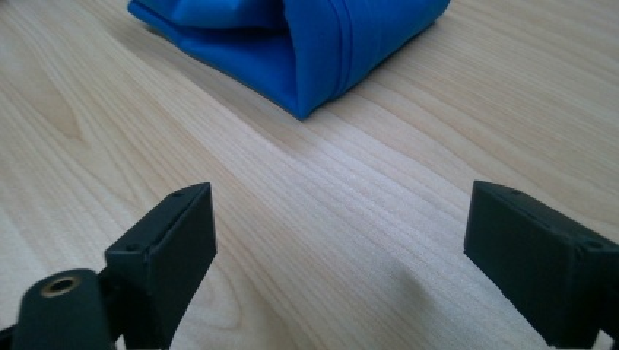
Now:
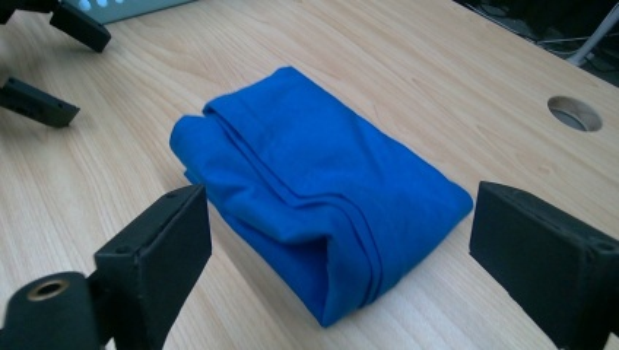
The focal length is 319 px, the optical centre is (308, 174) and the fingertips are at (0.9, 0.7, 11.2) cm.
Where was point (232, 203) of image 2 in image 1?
[180, 9]
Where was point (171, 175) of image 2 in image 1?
[119, 25]
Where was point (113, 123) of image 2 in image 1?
out of view
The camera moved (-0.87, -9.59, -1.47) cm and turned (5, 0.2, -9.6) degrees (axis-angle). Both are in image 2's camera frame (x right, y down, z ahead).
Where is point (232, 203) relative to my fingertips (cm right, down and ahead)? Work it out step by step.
Match in image 1: (180, 9)
Lens distortion: small
Corrected for the turn = (180, 9) rotated by (-5, -0.2, 9.6) degrees = (210, 25)
Parallax in y = 25 - 203 = -178 px
Pixels from centre = 25 - 174 = -149 px
Depth = (focal length · move down - pixels from centre · move ahead) / parallax = (319 · (-9.59) - (-149) · (-1.47)) / (-178) = (-3059.21 - 219.03) / (-178) = -3278.24 / (-178) = 18.4 cm
Right of the camera = (x - centre x) · depth / focal length = (232 - 308) · 18.4 / 319 = -4.4 cm
Down from the camera = (y - centre y) · depth / focal length = (203 - 174) · 18.4 / 319 = 1.7 cm
Offset = (right, down, depth) - fingertips = (-4.4, 1.7, 18.4) - (0.9, 0.7, 11.2) = (-5.3, 1.0, 7.2) cm
Between the fingers? no
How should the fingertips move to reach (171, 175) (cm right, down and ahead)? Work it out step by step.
Match in image 1: (119, 25)
Lens distortion: small
Corrected for the turn = (119, 25) rotated by (-5, -0.2, 9.6) degrees = (149, 29)
Parallax in y = 29 - 175 = -146 px
Pixels from centre = 29 - 174 = -145 px
Depth = (focal length · move down - pixels from centre · move ahead) / parallax = (319 · (-9.59) - (-145) · (-1.47)) / (-146) = (-3059.21 - 213.15) / (-146) = -3272.36 / (-146) = 22.4 cm
Right of the camera = (x - centre x) · depth / focal length = (171 - 308) · 22.4 / 319 = -9.6 cm
Down from the camera = (y - centre y) · depth / focal length = (175 - 174) · 22.4 / 319 = 0.1 cm
Offset = (right, down, depth) - fingertips = (-9.6, 0.1, 22.4) - (0.9, 0.7, 11.2) = (-10.5, -0.6, 11.2) cm
Between the fingers? no
